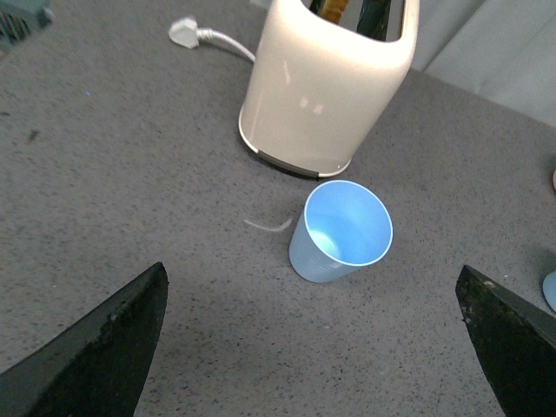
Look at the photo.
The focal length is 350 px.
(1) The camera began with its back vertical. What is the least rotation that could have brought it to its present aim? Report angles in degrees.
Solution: 56
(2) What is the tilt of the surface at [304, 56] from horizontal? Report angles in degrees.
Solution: 82
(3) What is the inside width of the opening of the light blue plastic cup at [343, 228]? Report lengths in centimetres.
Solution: 7.1
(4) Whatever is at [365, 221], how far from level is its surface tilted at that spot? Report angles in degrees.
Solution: 83
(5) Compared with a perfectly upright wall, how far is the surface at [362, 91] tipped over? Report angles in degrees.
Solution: 4
